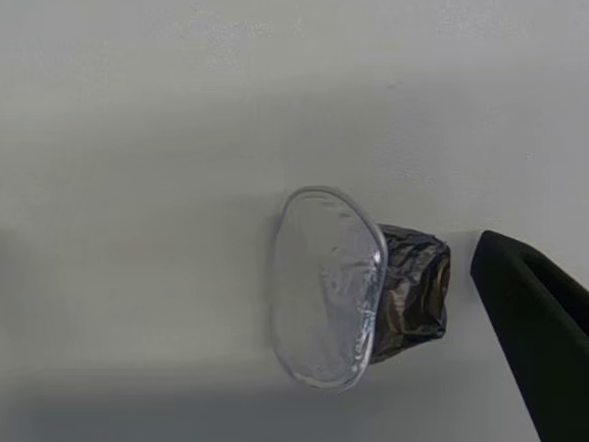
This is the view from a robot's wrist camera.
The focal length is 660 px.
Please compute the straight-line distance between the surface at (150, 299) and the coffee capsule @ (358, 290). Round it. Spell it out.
Four centimetres

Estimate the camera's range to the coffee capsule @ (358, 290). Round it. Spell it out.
Twelve centimetres

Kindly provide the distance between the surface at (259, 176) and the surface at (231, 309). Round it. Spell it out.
Three centimetres

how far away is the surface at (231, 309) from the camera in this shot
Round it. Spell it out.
Thirteen centimetres

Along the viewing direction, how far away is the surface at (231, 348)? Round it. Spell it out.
Fourteen centimetres

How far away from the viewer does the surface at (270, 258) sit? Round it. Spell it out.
Thirteen centimetres

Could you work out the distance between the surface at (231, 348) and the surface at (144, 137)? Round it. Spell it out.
Five centimetres

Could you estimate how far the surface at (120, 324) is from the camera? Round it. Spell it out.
Thirteen centimetres

